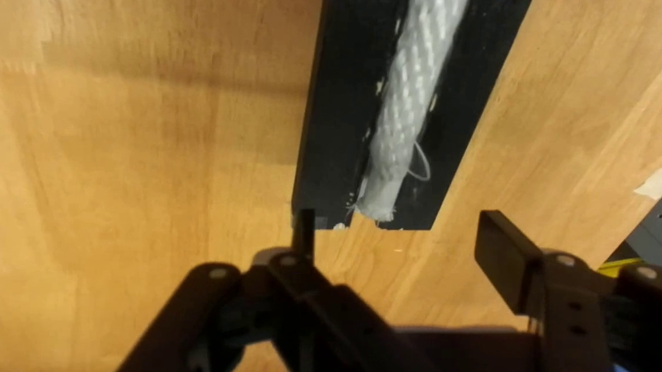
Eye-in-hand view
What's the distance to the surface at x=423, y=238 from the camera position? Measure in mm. 296
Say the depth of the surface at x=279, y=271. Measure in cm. 11.6
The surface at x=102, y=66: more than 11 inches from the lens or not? No.
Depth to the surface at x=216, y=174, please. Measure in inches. 9.4
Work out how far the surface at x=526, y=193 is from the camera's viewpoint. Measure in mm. 282
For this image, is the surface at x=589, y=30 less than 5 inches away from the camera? No.
